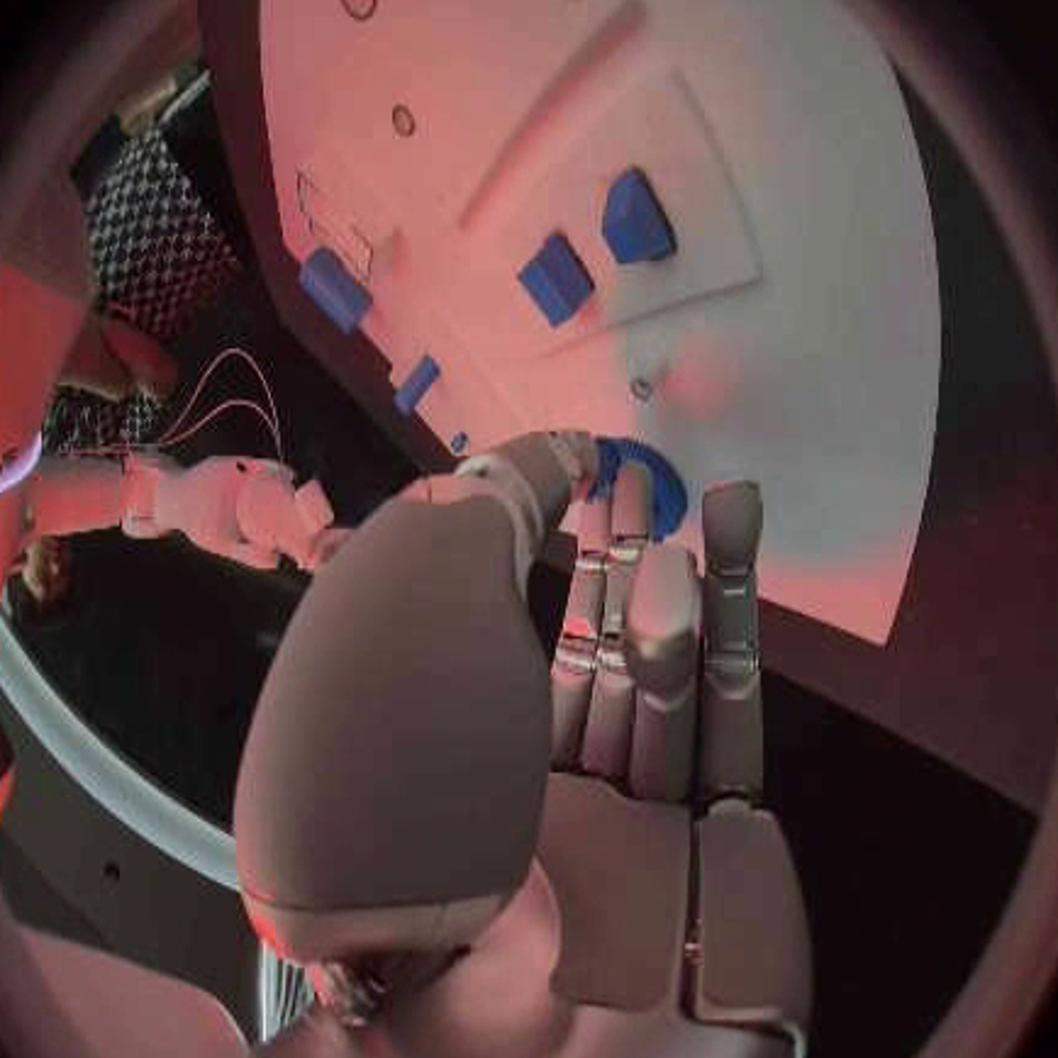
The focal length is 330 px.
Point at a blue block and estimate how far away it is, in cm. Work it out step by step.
Position in the image: (557, 279)
Edges: (538, 253), (577, 309)
Size in the image = √((577 - 538)² + (309 - 253)²) = 68 px
Real size ≈ 2.1 cm
Depth = focal length · real size / size in the image = 330 · 2.1 / 68 = 10.2 cm
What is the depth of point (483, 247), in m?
0.119
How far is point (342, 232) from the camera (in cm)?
13.4
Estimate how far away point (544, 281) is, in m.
0.094
